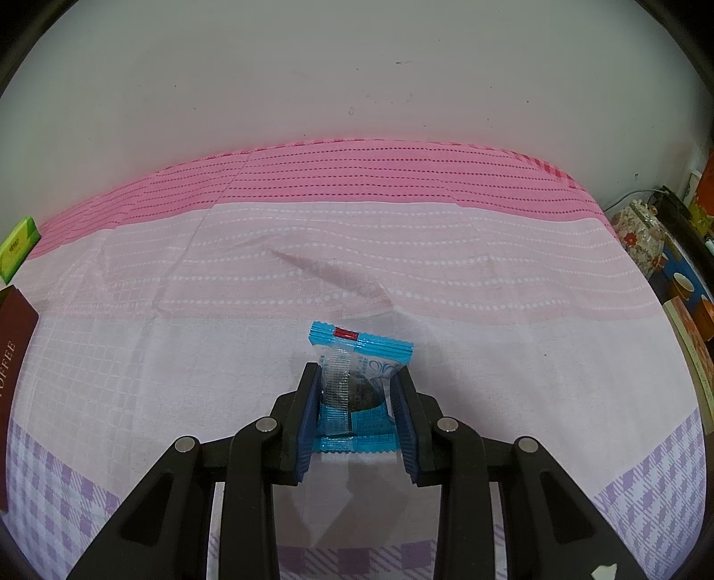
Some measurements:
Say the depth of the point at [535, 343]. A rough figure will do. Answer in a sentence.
Its depth is about 14 cm.
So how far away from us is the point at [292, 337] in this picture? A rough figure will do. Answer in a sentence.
It's about 14 cm away.
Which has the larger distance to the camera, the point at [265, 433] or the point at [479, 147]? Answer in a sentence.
The point at [479, 147], it's more distant.
